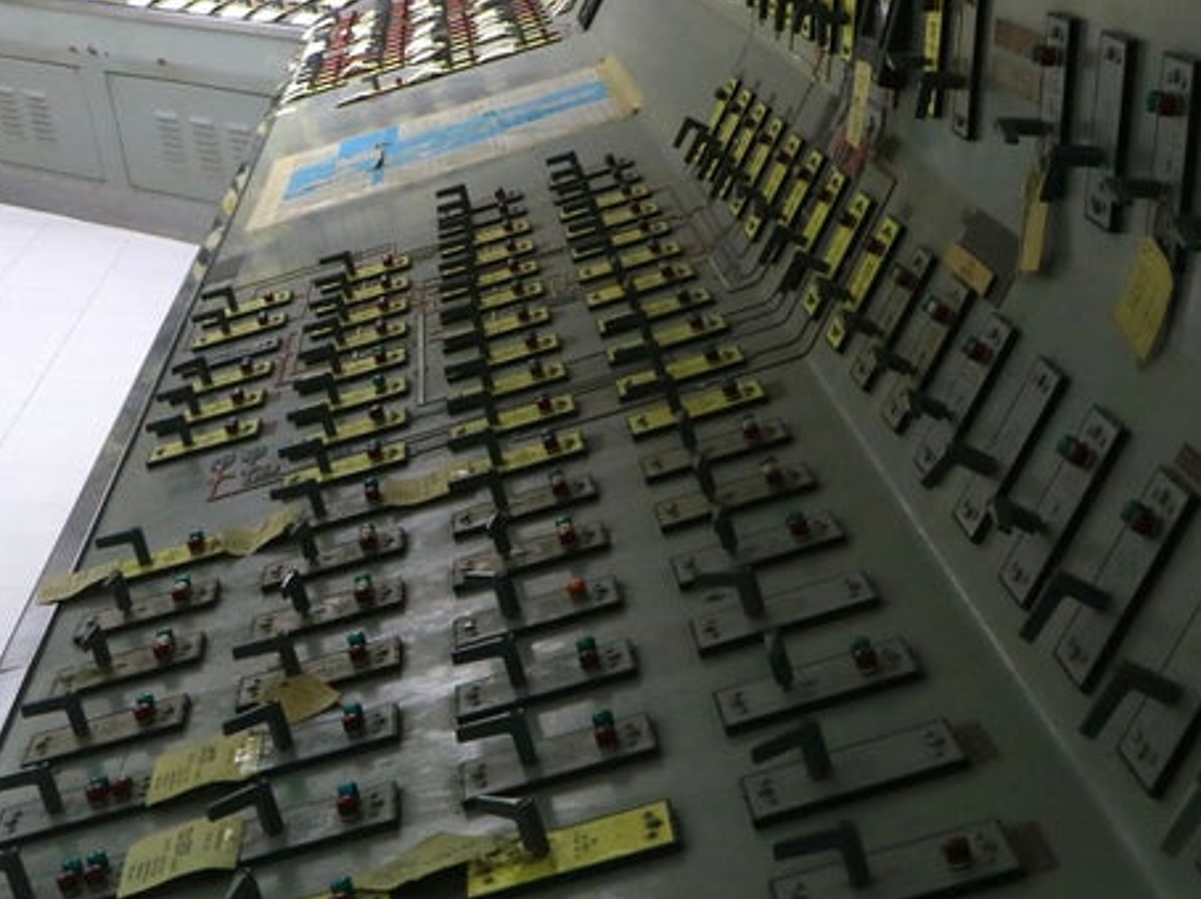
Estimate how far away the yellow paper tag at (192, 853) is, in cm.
194.5
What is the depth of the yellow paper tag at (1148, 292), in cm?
179.9
